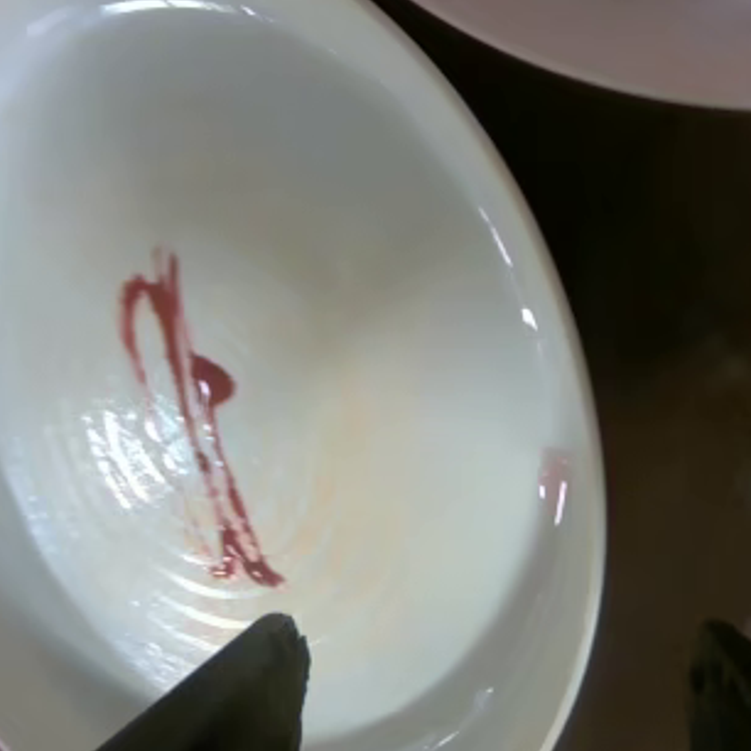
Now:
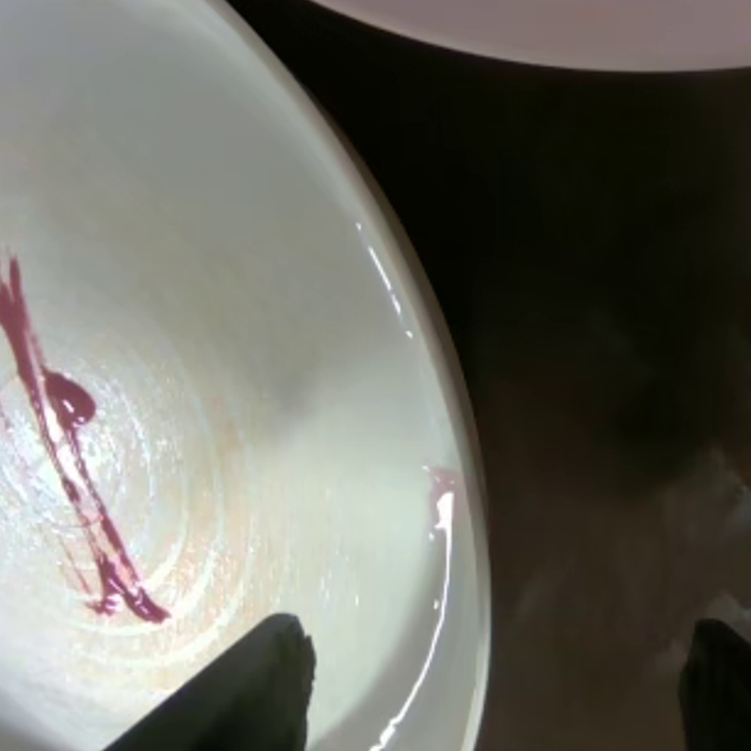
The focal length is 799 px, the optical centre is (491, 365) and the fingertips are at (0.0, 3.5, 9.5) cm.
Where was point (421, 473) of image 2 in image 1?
[533, 453]
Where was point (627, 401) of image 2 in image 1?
[716, 394]
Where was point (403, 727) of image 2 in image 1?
[499, 693]
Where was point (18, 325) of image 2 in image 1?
[171, 313]
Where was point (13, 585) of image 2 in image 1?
[137, 549]
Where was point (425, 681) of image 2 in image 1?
[532, 640]
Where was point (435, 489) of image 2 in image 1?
[546, 467]
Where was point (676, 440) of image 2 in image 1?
out of view
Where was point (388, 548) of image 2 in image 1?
[497, 522]
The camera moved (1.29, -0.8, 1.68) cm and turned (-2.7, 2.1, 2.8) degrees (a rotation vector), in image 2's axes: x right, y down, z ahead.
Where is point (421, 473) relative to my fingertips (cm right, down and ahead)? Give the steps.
Same point in image 1: (533, 453)
Lens distortion: small
With the camera's turn undone = (533, 453) rotated by (2.7, -2.1, -2.8) degrees = (507, 414)
Disparity in x = 507 − 421 = 86 px
Pixels from centre = 507 − 491 = 16 px
Depth = (focal length × move right − pixels from centre × move ahead) ÷ disparity = (799 × 1.29 − 16 × 1.68) ÷ 86 = (1030.71 − 26.88) ÷ 86 = 1003.83 ÷ 86 = 11.7 cm
Right of the camera = (x − centre x) × depth ÷ focal length = (421 − 491) × 11.7 ÷ 799 = -1.0 cm
Down from the camera = (y − centre y) × depth ÷ focal length = (473 − 365) × 11.7 ÷ 799 = 1.6 cm
From the fingertips = (right, down, depth) − fingertips = (-1.0, 1.6, 11.7) − (0.0, 3.5, 9.5) = (-1.0, -1.9, 2.2) cm
Between the fingers? no
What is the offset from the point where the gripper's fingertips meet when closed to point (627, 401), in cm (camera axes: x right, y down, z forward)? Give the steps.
Same point in image 1: (716, 394)
Lens distortion: small
With the camera's turn undone = (716, 394) rotated by (2.7, -2.1, -2.8) degrees = (685, 346)
Disparity in x = 685 − 627 = 58 px
Pixels from centre = 685 − 491 = 194 px
Depth = (focal length × move right − pixels from centre × move ahead) ÷ disparity = (799 × 1.29 − 194 × 1.68) ÷ 58 = (1030.71 − 325.92) ÷ 58 = 704.79 ÷ 58 = 12.2 cm
Right of the camera = (x − centre x) × depth ÷ focal length = (627 − 491) × 12.2 ÷ 799 = 2.1 cm
Down from the camera = (y − centre y) × depth ÷ focal length = (401 − 365) × 12.2 ÷ 799 = 0.5 cm
From the fingertips = (right, down, depth) − fingertips = (2.1, 0.5, 12.2) − (0.0, 3.5, 9.5) = (2.1, -3.0, 2.7) cm
Between the fingers? no
